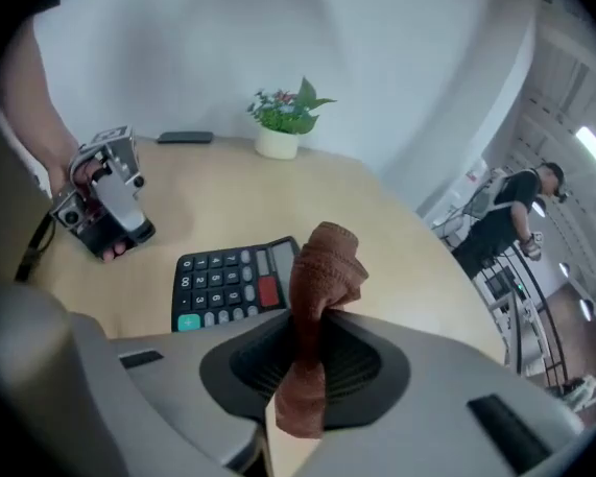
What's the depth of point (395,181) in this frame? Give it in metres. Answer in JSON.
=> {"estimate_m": 0.973}
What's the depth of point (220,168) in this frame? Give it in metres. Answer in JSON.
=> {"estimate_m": 0.315}
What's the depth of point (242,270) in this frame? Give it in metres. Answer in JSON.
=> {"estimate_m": 0.165}
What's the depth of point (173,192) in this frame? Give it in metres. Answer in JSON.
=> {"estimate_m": 0.235}
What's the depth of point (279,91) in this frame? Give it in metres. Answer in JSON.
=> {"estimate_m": 0.292}
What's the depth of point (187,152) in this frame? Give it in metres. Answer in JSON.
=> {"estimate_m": 0.313}
